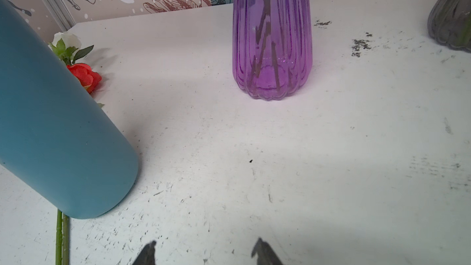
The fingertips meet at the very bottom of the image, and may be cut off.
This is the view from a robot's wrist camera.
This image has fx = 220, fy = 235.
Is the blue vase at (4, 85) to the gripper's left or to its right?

left

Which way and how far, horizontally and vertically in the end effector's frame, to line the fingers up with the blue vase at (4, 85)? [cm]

13.4 cm to the left, 4.3 cm up

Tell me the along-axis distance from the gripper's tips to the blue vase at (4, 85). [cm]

8.4 cm

